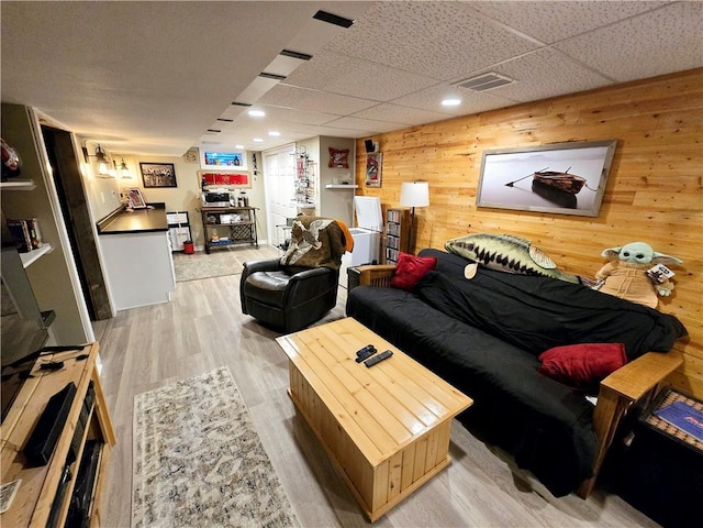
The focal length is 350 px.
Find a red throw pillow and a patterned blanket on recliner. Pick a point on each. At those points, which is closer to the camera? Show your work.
Red throw pillow: pixel (582, 363), depth ≈ 174.4 cm
Patterned blanket on recliner: pixel (315, 243), depth ≈ 317.4 cm
Compare the depths: 174.4 < 317.4
Closer: red throw pillow
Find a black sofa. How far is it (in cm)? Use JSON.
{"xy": [508, 361], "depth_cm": 192.4}
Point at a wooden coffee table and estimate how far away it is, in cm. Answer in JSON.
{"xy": [371, 413], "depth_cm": 158.9}
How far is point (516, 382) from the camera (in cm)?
176.1
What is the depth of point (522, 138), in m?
2.56
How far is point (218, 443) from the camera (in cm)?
184.4
